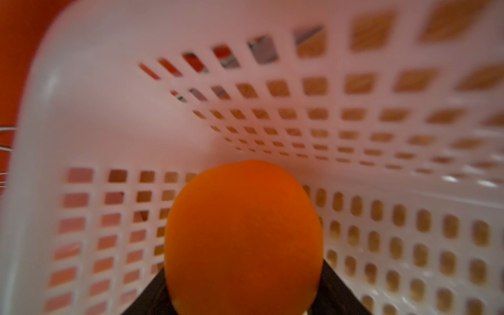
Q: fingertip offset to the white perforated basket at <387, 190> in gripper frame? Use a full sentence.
The TCP reaches the white perforated basket at <387, 190> after a tool-frame translation of 7.5 cm right, 2.9 cm up and 1.5 cm forward.

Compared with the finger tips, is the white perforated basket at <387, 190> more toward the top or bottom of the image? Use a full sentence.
The white perforated basket at <387, 190> is closer to the top edge than the finger tips.

